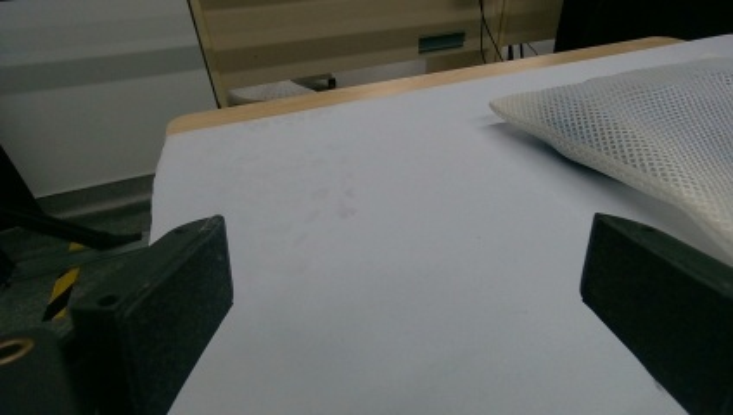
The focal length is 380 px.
> What's the camera depth reading for the surface at (199, 95)?
1.206 meters
> Tell me the distance between the camera and the surface at (52, 230).
1.061 meters
> Guess how far the surface at (213, 166) is from the lens.
0.294 meters
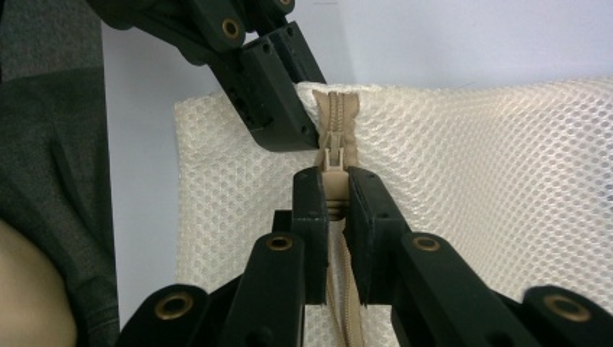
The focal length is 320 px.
> What's the camera depth reading for the surface at (292, 35)?
0.108 meters
> Tell me the distance between the camera and the surface at (208, 165).
0.107 meters
> Guess how far the surface at (71, 81) is from the lens.
0.236 meters
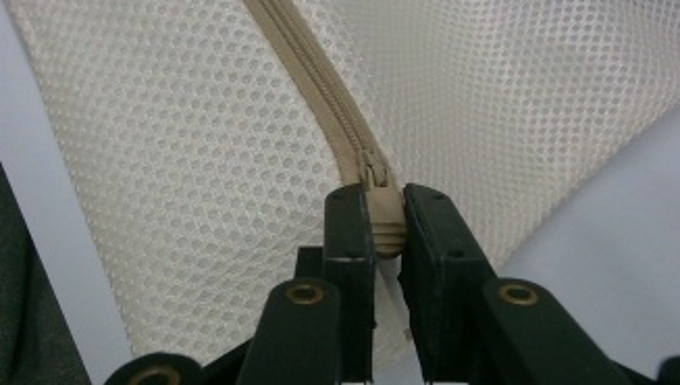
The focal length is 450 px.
> What's the camera depth reading for the surface at (437, 32)?
0.171 meters
> Tell me the distance between the camera and the surface at (406, 163).
0.120 meters
> Guess how far the surface at (333, 182) is from the lens.
0.099 meters
